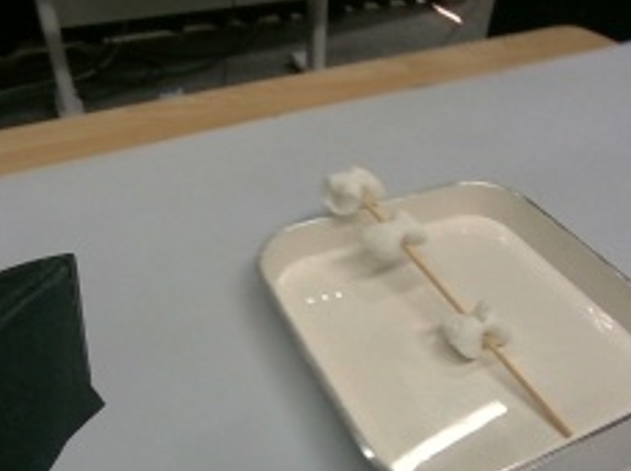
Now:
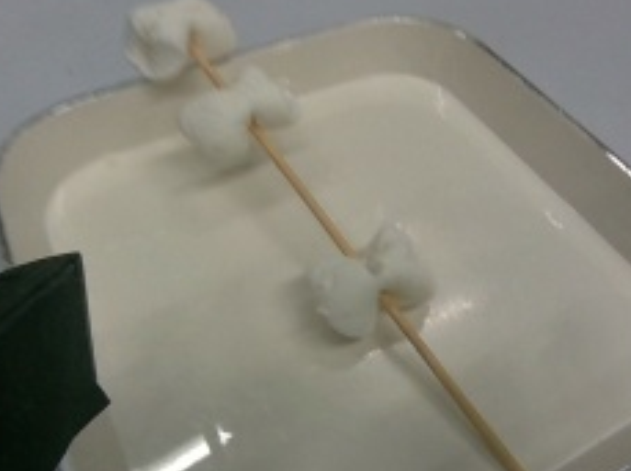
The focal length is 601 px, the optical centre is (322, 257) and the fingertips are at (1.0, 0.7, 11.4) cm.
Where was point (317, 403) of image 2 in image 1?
[450, 393]
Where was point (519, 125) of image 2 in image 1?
[555, 250]
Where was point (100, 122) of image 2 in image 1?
[305, 237]
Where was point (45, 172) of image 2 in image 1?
[277, 264]
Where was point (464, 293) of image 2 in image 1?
[528, 343]
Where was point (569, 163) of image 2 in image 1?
[587, 274]
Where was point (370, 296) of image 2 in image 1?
[479, 335]
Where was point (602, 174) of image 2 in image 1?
[608, 281]
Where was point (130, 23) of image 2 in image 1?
[327, 182]
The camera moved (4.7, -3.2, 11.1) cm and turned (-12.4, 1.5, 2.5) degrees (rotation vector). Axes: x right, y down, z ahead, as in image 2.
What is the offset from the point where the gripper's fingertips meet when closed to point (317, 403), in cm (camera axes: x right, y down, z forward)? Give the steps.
Match in image 1: (450, 393)
Lens distortion: small
Without the rotation = (450, 393) rotated by (12.4, -1.5, -2.5) degrees = (434, 255)
Parallax in y = 255 - 403 = -148 px
Pixels from centre = 255 - 257 = -2 px
Depth = (focal length * move down - pixels from centre * move ahead) / parallax = (601 * (-3.2) - (-2) * 11.1) / (-148) = (-1923.2 - (-22.2)) / (-148) = -1901 / (-148) = 12.8 cm
Right of the camera = (x - centre x) * depth / focal length = (317 - 322) * 12.8 / 601 = -0.1 cm
Down from the camera = (y - centre y) * depth / focal length = (403 - 257) * 12.8 / 601 = 3.1 cm
Offset = (right, down, depth) - fingertips = (-0.1, 3.1, 12.8) - (1.0, 0.7, 11.4) = (-1.1, 2.4, 1.4) cm
Between the fingers? no
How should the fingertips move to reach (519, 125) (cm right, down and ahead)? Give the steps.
Match in image 1: (555, 250)
Lens distortion: small
Without the rotation = (555, 250) rotated by (12.4, -1.5, -2.5) degrees = (540, 108)
Parallax in x = 540 - 519 = 21 px
Pixels from centre = 540 - 322 = 218 px
Depth = (focal length * move right - pixels from centre * move ahead) / parallax = (601 * 4.7 - 218 * 11.1) / 21 = (2824.7 - 2419.8) / 21 = 404.9 / 21 = 19.3 cm
Right of the camera = (x - centre x) * depth / focal length = (519 - 322) * 19.3 / 601 = 6.3 cm
Down from the camera = (y - centre y) * depth / focal length = (125 - 257) * 19.3 / 601 = -4.2 cm
Offset = (right, down, depth) - fingertips = (6.3, -4.2, 19.3) - (1.0, 0.7, 11.4) = (5.3, -4.9, 7.9) cm
Between the fingers? no
